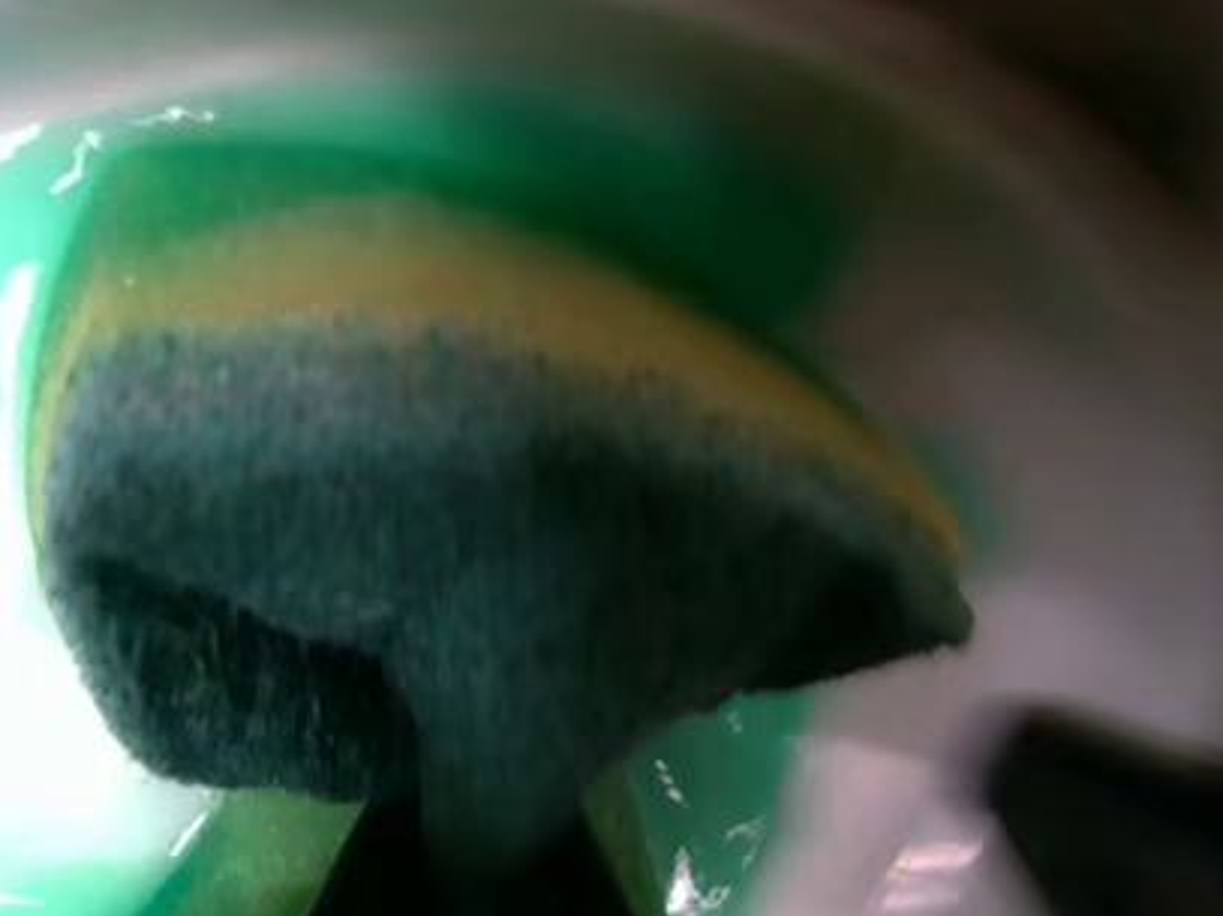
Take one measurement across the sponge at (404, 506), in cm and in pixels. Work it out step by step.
Physical span ≈ 9.7 cm
Edges: (32, 388), (885, 660)
Span in the image = √((885 - 32)² + (660 - 388)²) = 895 px
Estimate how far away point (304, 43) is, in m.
0.078
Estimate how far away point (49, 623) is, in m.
0.098
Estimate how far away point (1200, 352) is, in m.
0.112
